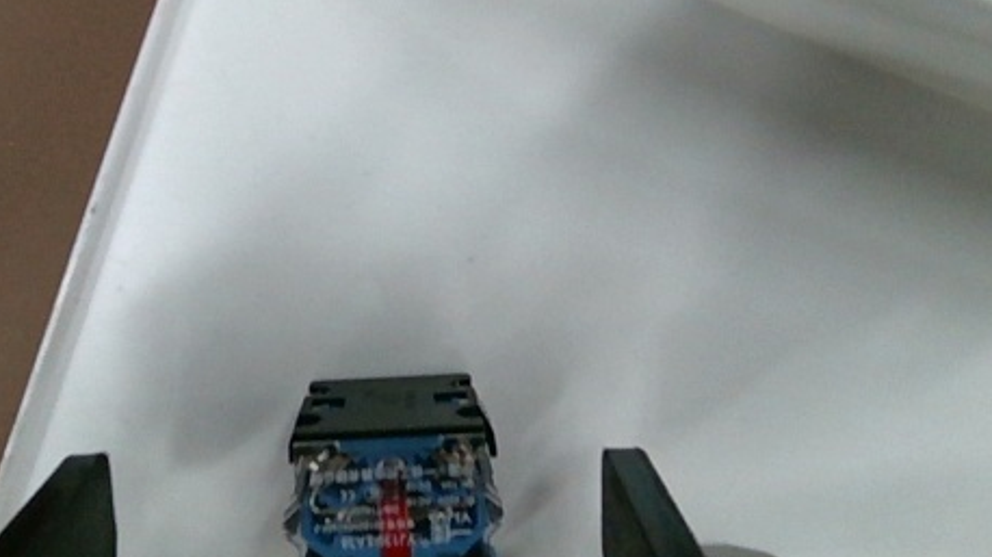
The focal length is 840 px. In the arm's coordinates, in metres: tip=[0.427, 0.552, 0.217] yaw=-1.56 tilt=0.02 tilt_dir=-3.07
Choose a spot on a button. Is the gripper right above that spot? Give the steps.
Button: at (388, 512)
Spot straight below the gripper: (357, 464)
Offset right in the picture ≈ 0.006 m
Offset up in the picture ≈ -0.001 m
Picture right, in the arm's axes = (cos(yaw), sin(yaw)) = (cos(-1.56), sin(-1.56)) = (0.011, -1.000)
Picture up, in the arm's axes = (-sin(yaw), cos(yaw)) = (1.000, 0.011)
Move = offset right · picture right + offset up · picture up = 0.006 · (0.011, -1.000) + (-0.001) · (1.000, 0.011) = (-0.001, -0.006) m
Target = tip + move = (0.427, 0.552) + (-0.001, -0.006) = (0.426, 0.546) m
Length of the move = √((-0.001)² + (-0.006)²) = 0.006 m
Lined up (within 0.02 m)? 0.006 < 0.02, so yes
